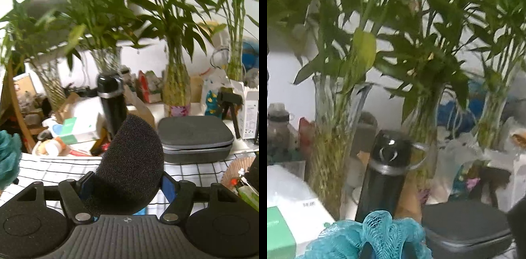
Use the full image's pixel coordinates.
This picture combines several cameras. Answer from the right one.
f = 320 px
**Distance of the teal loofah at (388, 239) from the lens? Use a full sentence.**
The distance between the lens and the teal loofah at (388, 239) is 0.122 m.

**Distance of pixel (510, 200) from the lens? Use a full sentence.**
The distance between the lens and pixel (510, 200) is 0.738 m.

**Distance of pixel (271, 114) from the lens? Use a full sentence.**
The distance between the lens and pixel (271, 114) is 0.860 m.

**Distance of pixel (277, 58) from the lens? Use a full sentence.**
The distance between the lens and pixel (277, 58) is 0.977 m.

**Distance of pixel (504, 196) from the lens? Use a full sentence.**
The distance between the lens and pixel (504, 196) is 0.750 m.

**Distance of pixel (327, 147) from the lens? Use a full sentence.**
The distance between the lens and pixel (327, 147) is 0.557 m.

